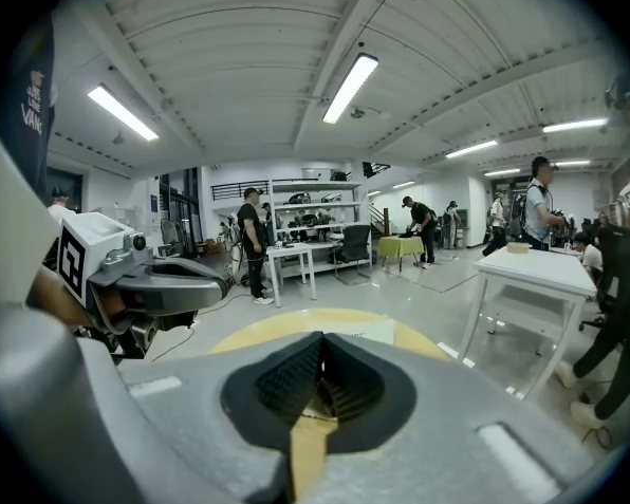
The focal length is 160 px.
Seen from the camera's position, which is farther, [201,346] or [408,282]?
[408,282]

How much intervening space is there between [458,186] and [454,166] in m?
0.705

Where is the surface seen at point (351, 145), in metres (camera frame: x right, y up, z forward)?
(0.885, 2.655, 3.489)

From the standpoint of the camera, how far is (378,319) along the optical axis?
44.5cm

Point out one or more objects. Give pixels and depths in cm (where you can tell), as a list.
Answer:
- table (265, 328): 47.2 cm
- pale bag (367, 332)

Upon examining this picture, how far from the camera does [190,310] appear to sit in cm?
12.6

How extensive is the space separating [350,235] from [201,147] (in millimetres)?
3431

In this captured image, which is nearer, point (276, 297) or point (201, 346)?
point (201, 346)

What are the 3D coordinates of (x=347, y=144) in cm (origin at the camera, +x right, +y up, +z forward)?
(77.0, 264.7, 344.9)

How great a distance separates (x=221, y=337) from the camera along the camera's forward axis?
1.507 meters

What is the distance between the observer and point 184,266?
0.162 m

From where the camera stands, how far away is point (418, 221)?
301.4 cm

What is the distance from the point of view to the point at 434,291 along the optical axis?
6.565ft

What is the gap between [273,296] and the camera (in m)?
2.391

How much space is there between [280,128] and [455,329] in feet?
13.201

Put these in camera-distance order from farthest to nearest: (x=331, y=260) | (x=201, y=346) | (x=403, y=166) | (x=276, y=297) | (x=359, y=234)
(x=403, y=166) > (x=331, y=260) > (x=359, y=234) > (x=276, y=297) > (x=201, y=346)

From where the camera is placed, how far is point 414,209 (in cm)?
300.0

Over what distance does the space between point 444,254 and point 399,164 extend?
2958mm
